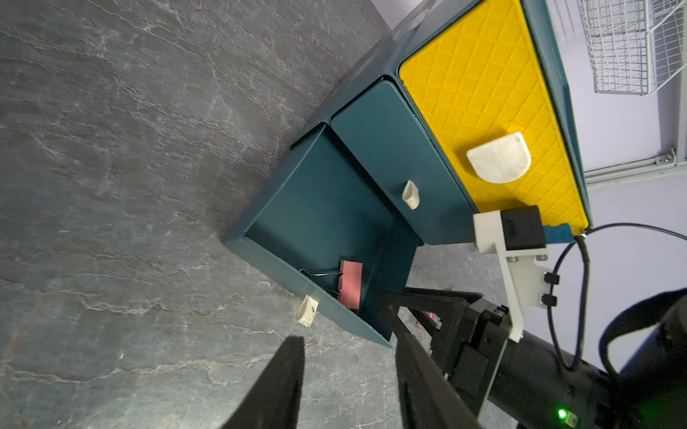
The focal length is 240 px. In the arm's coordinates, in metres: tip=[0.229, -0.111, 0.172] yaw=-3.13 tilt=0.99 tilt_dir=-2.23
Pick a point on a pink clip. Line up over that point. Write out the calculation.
Pink clip: at (351, 269)
Spot straight below the gripper: (220, 310)
Offset right in the picture ~ 0.140 m
Offset up in the picture ~ 0.034 m
Picture right, in the arm's axes = (cos(yaw), sin(yaw)) = (cos(-3.13), sin(-3.13)) = (-1.000, -0.012)
Picture up, in the arm's axes = (-sin(yaw), cos(yaw)) = (0.012, -1.000)
Move = offset right * picture right + offset up * picture up = 0.140 * (-1.000, -0.012) + 0.034 * (0.012, -1.000) = (-0.140, -0.036) m
Target = tip + move = (0.229, -0.111) + (-0.140, -0.036) = (0.089, -0.147) m
Distance to move = sqrt((-0.140)**2 + (-0.036)**2) = 0.145 m
Lined up before the move (within 0.02 m)? 0.145 >= 0.02, so no
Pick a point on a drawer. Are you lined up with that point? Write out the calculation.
Drawer: at (378, 127)
Spot straight below the gripper: (220, 310)
Offset right in the picture ~ 0.070 m
Offset up in the picture ~ 0.137 m
Picture right, in the arm's axes = (cos(yaw), sin(yaw)) = (cos(-3.13), sin(-3.13)) = (-1.000, -0.012)
Picture up, in the arm's axes = (-sin(yaw), cos(yaw)) = (0.012, -1.000)
Move = offset right * picture right + offset up * picture up = 0.070 * (-1.000, -0.012) + 0.137 * (0.012, -1.000) = (-0.068, -0.138) m
Target = tip + move = (0.229, -0.111) + (-0.068, -0.138) = (0.161, -0.249) m
Distance to move = sqrt((-0.068)**2 + (-0.138)**2) = 0.154 m
Lined up (within 0.02 m)? 0.154 >= 0.02, so no
